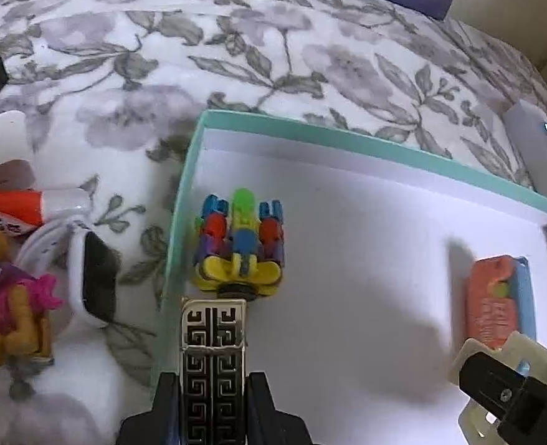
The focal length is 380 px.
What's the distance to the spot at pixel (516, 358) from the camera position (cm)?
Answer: 13.2 centimetres.
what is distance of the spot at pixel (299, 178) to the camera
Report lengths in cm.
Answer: 21.6 centimetres.
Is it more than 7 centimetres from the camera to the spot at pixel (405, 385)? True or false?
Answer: True.
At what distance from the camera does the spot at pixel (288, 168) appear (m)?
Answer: 0.217 metres.
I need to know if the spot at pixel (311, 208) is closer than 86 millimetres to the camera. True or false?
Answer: False.
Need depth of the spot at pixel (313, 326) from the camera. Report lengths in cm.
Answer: 17.7 centimetres.
